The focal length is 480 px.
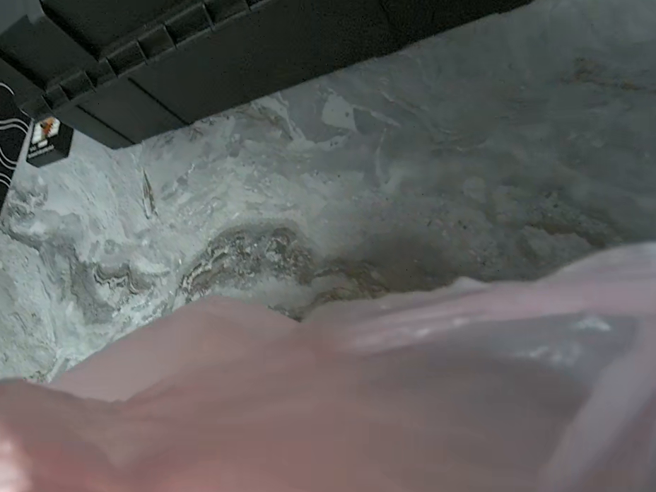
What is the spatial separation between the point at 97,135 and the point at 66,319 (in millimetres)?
177

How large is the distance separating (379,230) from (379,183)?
0.099ft

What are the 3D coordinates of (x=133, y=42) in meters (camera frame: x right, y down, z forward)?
(-0.135, -0.133, 0.317)

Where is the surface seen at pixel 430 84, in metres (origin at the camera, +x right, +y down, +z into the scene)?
(0.057, -0.094, 0.347)

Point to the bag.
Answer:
[474,425]

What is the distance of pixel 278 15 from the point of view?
30.9cm

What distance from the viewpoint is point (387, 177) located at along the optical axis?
33.8 centimetres

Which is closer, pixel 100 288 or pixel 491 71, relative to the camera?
pixel 491 71

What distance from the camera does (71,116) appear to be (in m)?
0.393

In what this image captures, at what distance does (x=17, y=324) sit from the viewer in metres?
0.463

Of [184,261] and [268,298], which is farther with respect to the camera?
[184,261]

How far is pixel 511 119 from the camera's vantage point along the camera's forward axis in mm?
320

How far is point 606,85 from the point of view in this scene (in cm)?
30.6

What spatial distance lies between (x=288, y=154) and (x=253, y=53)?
0.236 feet

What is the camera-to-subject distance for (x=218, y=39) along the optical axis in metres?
0.323

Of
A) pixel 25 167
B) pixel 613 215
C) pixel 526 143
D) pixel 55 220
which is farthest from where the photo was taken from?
pixel 25 167

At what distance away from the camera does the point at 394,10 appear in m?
0.323

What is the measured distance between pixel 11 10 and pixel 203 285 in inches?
9.19
